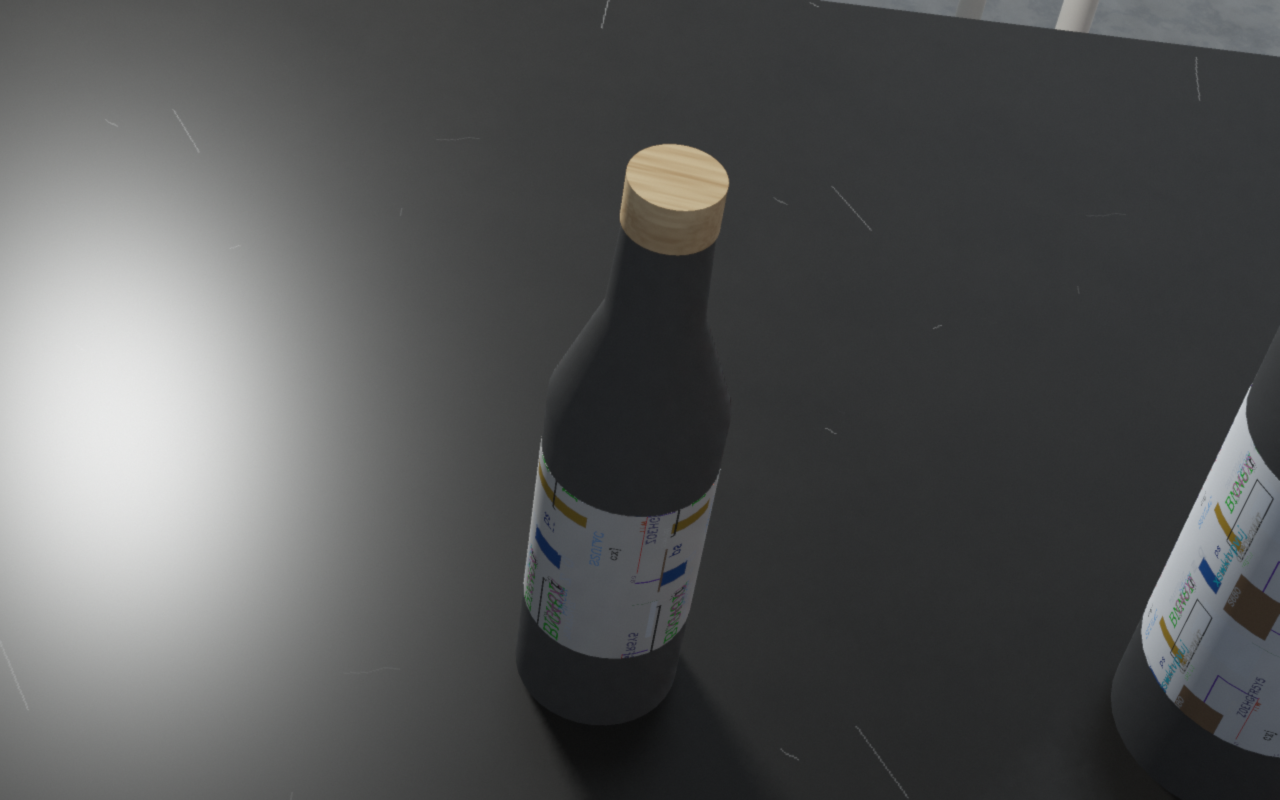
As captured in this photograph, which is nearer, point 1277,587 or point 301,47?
point 1277,587

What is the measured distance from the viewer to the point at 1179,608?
703 mm

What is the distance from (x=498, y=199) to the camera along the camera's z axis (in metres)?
0.93

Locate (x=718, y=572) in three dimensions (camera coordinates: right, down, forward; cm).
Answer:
(3.1, 6.7, 78.7)

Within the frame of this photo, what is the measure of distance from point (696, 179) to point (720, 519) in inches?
9.70

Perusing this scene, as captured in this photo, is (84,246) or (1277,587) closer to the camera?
(1277,587)

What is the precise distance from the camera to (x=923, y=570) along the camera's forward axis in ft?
2.63

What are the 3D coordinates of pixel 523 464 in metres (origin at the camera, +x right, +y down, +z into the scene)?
(-0.047, 0.026, 0.815)

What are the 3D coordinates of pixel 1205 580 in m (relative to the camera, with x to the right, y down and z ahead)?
(0.191, 0.061, 0.684)

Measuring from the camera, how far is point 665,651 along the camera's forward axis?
71.4cm

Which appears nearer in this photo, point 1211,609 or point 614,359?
point 614,359

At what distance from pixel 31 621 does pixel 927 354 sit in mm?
393

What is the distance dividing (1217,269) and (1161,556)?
19.2 cm

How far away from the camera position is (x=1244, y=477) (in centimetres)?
65.4

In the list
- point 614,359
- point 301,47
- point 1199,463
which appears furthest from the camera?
point 301,47

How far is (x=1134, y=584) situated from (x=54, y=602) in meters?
0.42

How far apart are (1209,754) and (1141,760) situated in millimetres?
33

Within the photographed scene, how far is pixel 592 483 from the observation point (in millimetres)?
642

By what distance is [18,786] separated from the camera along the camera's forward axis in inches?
26.95

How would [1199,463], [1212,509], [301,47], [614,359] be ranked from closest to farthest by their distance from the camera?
[614,359]
[1212,509]
[1199,463]
[301,47]

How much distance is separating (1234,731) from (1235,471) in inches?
4.02

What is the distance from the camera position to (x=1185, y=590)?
27.47 inches

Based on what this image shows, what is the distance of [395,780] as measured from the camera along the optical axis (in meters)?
0.70
